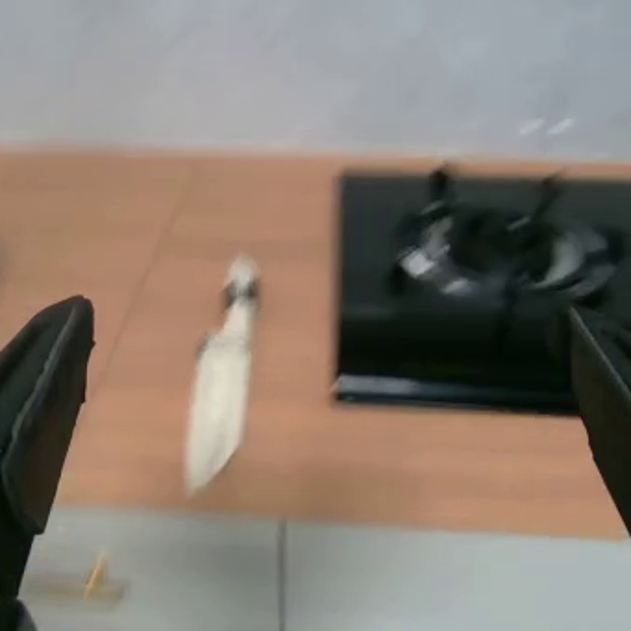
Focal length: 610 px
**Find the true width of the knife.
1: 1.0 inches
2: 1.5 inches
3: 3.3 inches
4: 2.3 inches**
2

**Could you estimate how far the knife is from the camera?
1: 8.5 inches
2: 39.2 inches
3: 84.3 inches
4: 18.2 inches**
4

